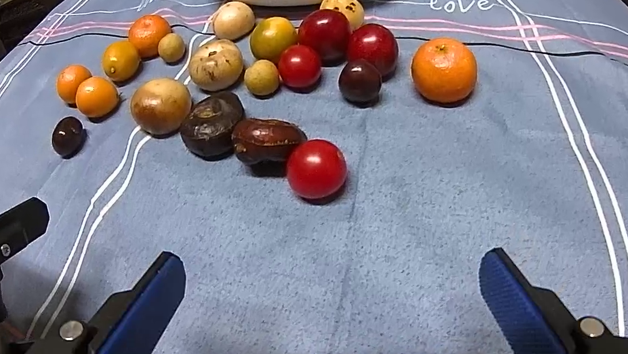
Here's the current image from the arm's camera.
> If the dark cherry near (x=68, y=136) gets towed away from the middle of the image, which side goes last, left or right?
right
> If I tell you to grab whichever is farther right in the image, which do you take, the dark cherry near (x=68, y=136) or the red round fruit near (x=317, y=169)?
the red round fruit
